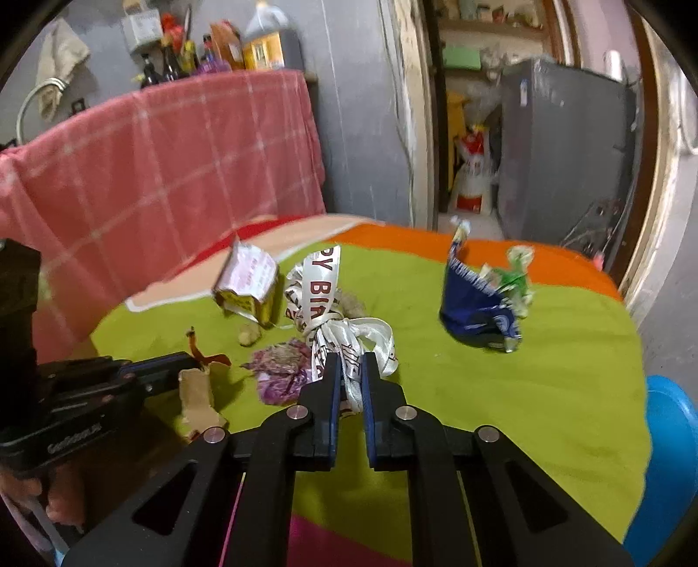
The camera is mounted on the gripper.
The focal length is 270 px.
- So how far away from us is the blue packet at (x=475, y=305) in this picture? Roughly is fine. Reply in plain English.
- About 15cm.
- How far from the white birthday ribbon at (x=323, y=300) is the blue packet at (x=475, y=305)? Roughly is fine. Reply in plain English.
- Close to 9cm.
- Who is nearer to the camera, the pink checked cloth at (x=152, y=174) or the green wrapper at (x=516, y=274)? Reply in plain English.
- The green wrapper is nearer the lens.
